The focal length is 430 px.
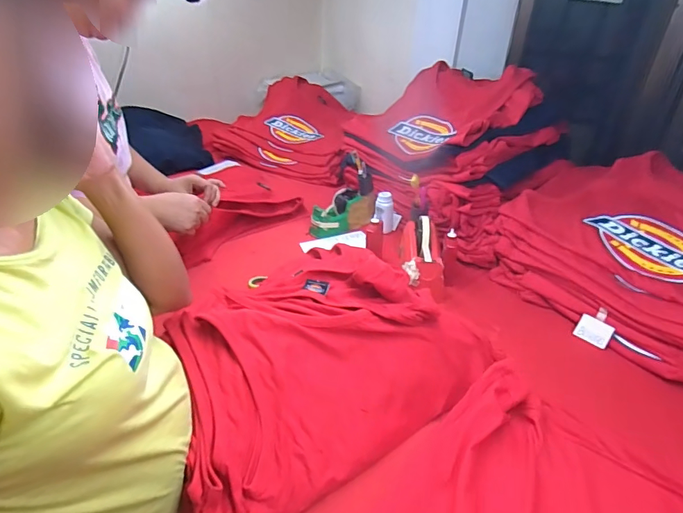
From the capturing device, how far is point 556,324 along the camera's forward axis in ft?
2.644

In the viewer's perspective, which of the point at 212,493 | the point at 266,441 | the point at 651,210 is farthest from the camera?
the point at 651,210

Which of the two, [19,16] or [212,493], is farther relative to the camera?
[212,493]

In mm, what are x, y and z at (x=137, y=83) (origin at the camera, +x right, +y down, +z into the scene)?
(-739, -626, 1552)

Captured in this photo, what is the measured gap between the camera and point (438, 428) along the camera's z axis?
59.4cm

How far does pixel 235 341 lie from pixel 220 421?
0.109 m

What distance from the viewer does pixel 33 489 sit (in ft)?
1.232

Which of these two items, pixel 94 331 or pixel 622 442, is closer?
pixel 94 331

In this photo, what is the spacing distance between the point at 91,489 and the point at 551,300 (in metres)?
0.776

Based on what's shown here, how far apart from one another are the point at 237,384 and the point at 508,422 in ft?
1.217

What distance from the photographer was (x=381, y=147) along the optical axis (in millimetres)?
1233

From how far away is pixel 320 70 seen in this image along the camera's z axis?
188.2cm

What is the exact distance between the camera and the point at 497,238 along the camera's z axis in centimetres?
88.5

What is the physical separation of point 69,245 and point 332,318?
1.120ft

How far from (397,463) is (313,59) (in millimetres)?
1722

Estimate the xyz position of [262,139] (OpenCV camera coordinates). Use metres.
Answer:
(-0.289, -0.430, 1.571)

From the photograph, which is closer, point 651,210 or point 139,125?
point 651,210

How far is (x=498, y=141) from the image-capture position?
921 millimetres

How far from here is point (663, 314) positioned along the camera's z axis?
27.49 inches

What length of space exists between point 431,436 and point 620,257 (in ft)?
1.624

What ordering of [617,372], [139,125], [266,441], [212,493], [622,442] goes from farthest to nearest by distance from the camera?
1. [139,125]
2. [617,372]
3. [622,442]
4. [266,441]
5. [212,493]

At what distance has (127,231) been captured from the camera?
0.541 metres

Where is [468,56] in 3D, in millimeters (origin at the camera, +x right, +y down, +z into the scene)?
(387, -609, 1306)
